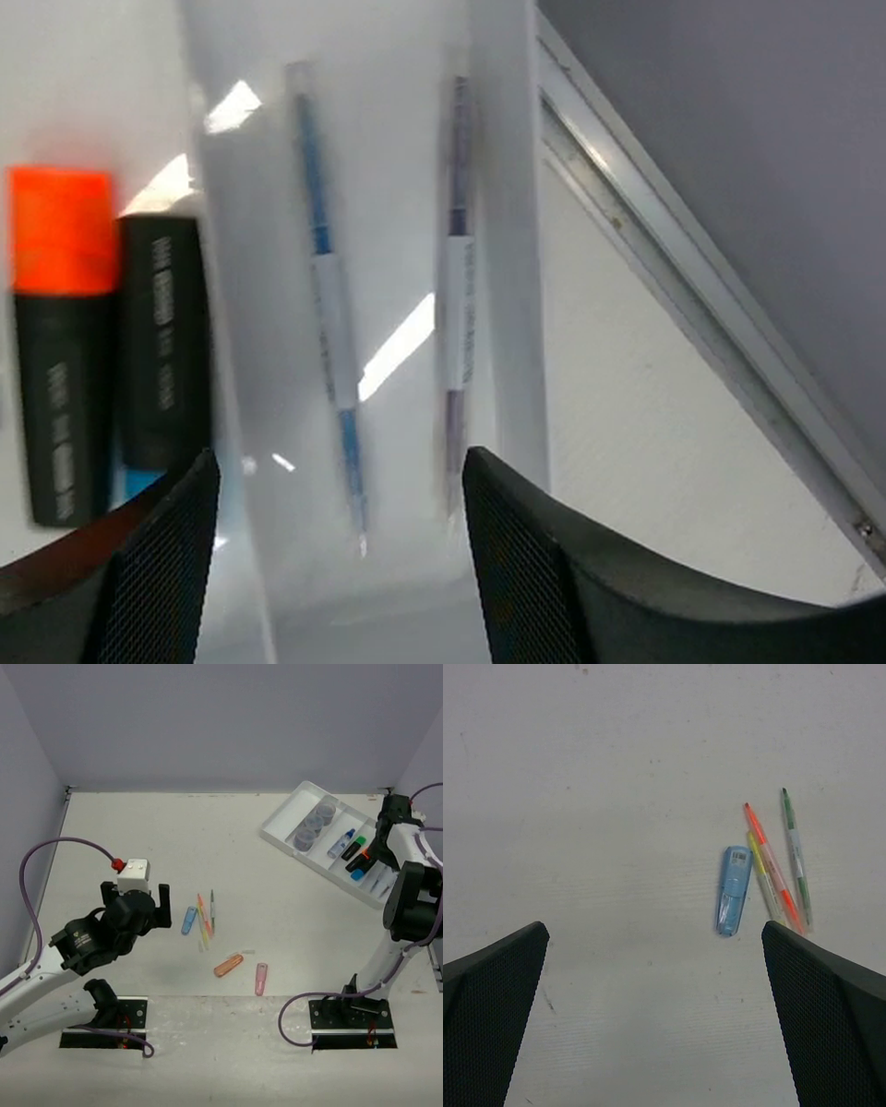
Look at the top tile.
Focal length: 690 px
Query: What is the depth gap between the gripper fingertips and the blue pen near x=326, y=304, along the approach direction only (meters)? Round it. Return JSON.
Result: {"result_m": 0.07}
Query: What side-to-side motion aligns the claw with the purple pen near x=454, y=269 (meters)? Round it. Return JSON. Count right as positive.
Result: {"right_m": 0.03}
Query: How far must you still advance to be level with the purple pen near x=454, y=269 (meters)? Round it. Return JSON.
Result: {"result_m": 0.08}
